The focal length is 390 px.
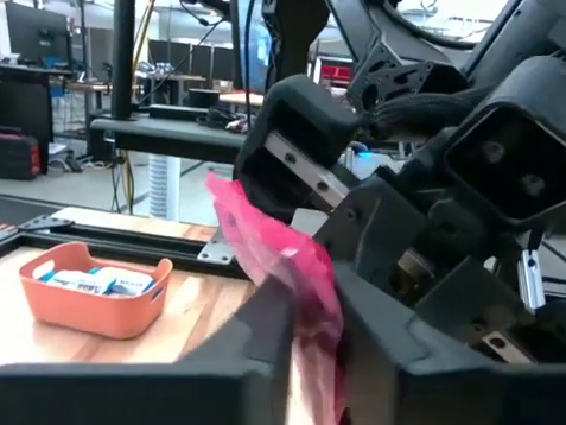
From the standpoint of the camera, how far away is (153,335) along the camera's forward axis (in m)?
0.43

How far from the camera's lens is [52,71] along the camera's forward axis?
3.66 meters

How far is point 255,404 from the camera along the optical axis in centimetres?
4.2

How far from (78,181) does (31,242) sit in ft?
11.41

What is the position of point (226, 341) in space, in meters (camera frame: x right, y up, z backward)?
(-0.010, -0.022, -0.065)

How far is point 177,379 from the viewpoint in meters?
0.04

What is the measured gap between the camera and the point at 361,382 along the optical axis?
0.254 ft

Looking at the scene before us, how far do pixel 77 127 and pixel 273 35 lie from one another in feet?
15.26

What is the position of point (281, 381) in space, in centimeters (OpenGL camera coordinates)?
(0.0, -3.0, -6.8)

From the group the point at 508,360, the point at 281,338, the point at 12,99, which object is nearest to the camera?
the point at 281,338

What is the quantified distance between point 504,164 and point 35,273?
47.9cm

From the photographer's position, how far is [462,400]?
4.3 cm

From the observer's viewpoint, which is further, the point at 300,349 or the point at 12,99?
the point at 12,99

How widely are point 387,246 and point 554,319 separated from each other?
0.08 metres

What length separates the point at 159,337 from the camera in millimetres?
426

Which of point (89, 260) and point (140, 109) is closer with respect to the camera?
point (89, 260)

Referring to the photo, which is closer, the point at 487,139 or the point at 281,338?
the point at 281,338

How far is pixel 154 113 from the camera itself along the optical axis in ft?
3.60

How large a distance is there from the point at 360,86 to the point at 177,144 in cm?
75.1

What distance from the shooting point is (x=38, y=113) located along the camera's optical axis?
3.64 meters

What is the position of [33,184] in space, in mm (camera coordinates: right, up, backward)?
(-2262, 253, -3427)

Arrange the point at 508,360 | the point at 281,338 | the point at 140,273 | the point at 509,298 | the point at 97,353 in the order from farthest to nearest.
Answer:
the point at 140,273
the point at 97,353
the point at 508,360
the point at 509,298
the point at 281,338

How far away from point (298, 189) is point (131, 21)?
90.7 centimetres
